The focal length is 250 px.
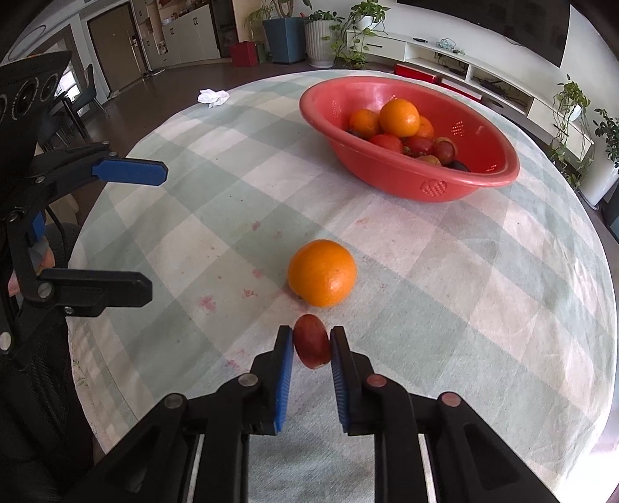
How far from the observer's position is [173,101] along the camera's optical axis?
1780 millimetres

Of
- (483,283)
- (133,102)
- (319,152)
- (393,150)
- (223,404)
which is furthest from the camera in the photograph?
(133,102)

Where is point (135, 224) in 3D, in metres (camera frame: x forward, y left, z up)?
(0.192, 0.163, 0.029)

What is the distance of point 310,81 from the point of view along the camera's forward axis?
0.355 metres

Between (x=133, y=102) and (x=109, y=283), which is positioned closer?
(x=109, y=283)

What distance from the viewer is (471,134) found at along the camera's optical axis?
7.88 inches

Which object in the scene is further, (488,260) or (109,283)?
(488,260)

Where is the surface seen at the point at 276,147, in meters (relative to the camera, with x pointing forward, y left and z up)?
(0.238, 0.033, 0.107)

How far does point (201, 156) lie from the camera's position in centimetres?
23.9

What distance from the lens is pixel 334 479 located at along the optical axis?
0.086 metres

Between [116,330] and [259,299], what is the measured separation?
0.113 m

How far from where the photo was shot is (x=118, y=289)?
3.03 inches

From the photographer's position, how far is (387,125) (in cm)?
19.8

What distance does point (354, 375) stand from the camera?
0.260 feet

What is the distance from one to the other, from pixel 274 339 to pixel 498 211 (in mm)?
223

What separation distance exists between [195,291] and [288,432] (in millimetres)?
106

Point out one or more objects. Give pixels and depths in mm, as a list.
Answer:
- red bowl [410,180]: 150 mm
- loose orange [322,272]: 124 mm
- small red fruit [312,346]: 111 mm
- crumpled white tissue [213,97]: 307 mm

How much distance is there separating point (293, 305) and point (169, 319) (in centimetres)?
8.4
